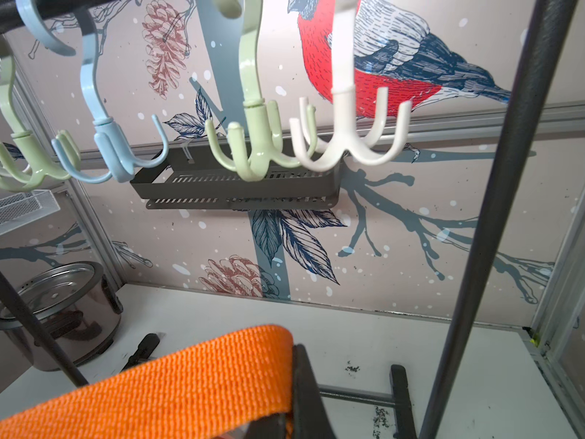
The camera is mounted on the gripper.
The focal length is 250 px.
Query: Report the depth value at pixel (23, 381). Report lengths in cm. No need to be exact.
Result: About 57 centimetres.
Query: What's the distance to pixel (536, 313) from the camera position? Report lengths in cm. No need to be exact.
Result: I'd estimate 53 centimetres.
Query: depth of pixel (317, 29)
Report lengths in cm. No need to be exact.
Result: About 43 centimetres.
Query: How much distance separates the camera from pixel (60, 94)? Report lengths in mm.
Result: About 613 millimetres from the camera.
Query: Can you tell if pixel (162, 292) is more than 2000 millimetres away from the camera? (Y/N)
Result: N
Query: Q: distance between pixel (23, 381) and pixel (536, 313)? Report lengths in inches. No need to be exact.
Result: 46 inches or so.
